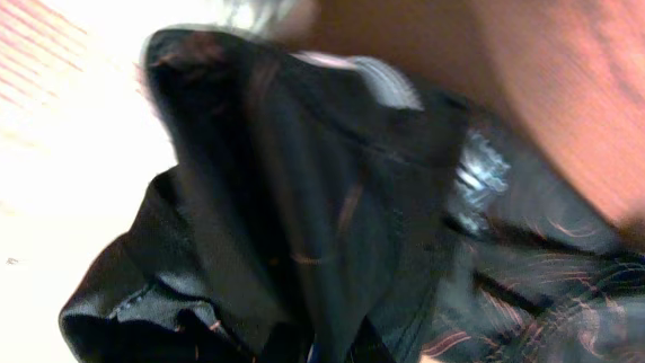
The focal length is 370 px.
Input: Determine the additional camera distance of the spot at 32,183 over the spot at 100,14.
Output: Close to 3.3 cm.
